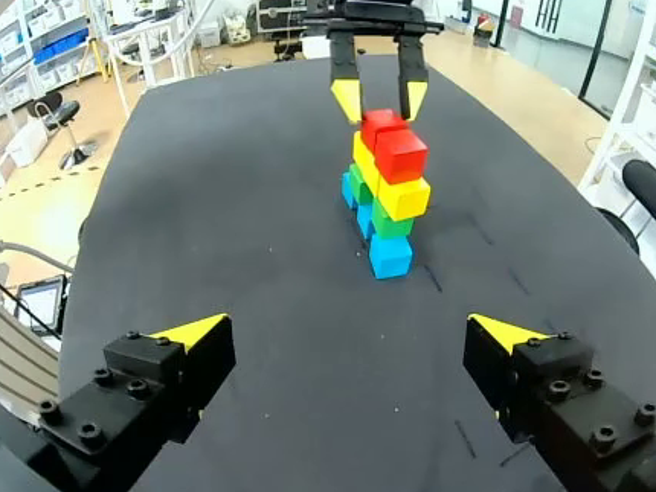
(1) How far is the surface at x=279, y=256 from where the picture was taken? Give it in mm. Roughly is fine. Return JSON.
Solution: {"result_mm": 313}
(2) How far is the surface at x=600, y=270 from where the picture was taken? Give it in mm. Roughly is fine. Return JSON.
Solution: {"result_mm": 280}
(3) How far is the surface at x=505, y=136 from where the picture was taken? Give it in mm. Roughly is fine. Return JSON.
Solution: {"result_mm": 456}
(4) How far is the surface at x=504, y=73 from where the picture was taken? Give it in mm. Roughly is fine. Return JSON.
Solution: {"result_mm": 2680}
